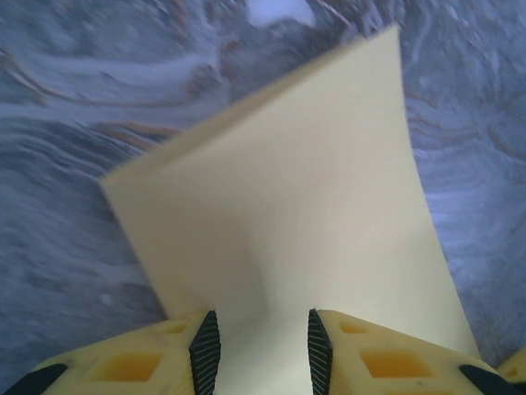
With 4 cm more along my pointing direction, would I still be short of the pale paper at (283,209)? (Y/N)
N

Should the arm shift up or down, in the image from its camera, to be aimed at the pale paper at (283,209)?
up

